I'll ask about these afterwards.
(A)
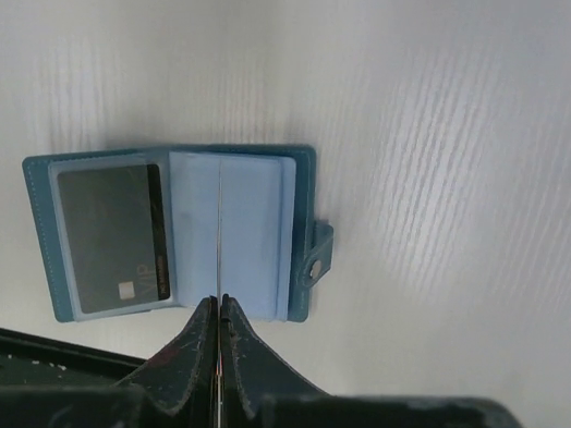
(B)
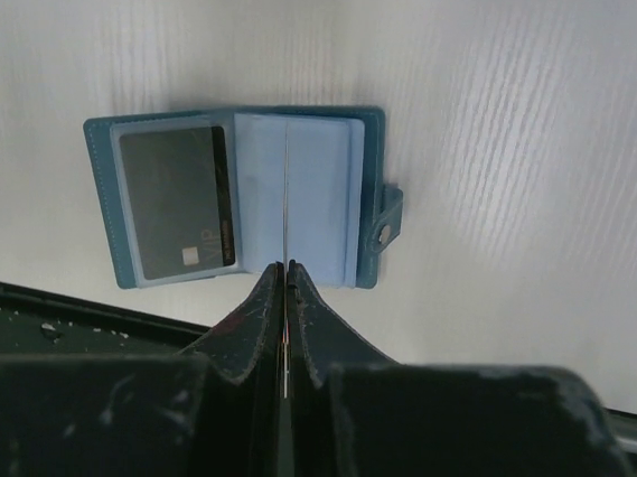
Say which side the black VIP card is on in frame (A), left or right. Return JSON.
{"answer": "left"}
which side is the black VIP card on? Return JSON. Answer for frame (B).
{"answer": "left"}
